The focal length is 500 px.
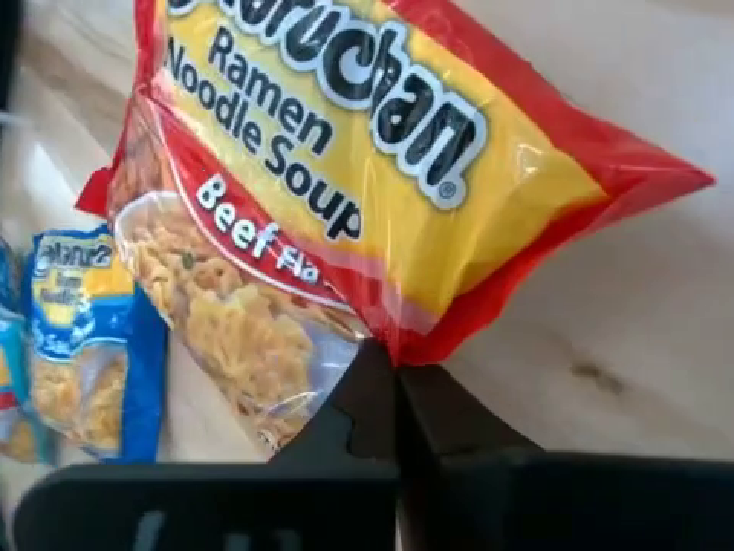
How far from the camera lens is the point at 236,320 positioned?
4.73 inches

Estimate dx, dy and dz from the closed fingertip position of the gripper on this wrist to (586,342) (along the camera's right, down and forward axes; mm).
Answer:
(46, -4, 5)

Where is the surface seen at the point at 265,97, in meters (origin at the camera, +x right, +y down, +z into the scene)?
(-0.023, -0.040, 0.110)

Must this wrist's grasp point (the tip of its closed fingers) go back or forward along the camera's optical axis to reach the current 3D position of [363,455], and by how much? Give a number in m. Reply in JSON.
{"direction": "back", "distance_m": 0.050}

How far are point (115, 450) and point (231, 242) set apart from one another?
160 millimetres

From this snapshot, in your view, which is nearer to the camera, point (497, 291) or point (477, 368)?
point (497, 291)

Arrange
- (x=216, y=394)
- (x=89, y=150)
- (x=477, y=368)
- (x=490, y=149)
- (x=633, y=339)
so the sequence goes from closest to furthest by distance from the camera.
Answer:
(x=490, y=149)
(x=633, y=339)
(x=477, y=368)
(x=216, y=394)
(x=89, y=150)

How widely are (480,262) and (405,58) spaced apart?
41 millimetres

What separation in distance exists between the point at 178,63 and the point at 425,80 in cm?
7.0

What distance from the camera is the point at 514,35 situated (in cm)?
12.6

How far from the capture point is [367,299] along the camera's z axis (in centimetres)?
10.1

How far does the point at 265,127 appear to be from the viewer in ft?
0.363

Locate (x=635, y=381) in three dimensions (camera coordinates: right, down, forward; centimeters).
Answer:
(5.6, 2.2, 10.8)

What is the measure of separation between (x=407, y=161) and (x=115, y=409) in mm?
199

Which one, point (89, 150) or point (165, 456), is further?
point (89, 150)

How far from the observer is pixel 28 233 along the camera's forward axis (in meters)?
0.383

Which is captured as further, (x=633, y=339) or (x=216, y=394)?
(x=216, y=394)

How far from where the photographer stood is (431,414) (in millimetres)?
72

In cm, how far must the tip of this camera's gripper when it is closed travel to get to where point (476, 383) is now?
3.5

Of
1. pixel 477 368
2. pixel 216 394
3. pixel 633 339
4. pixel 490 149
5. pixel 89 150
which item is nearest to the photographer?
pixel 490 149

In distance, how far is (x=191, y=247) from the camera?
0.415 feet

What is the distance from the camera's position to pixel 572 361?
4.57 inches

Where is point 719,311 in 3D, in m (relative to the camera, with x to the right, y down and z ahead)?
(0.067, 0.007, 0.099)

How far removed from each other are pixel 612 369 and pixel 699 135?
0.050 m

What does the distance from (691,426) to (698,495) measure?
0.078 metres

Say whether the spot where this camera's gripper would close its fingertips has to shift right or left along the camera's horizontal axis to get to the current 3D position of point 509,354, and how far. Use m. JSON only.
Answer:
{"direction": "right", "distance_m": 0.032}

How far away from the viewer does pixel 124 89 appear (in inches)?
10.73
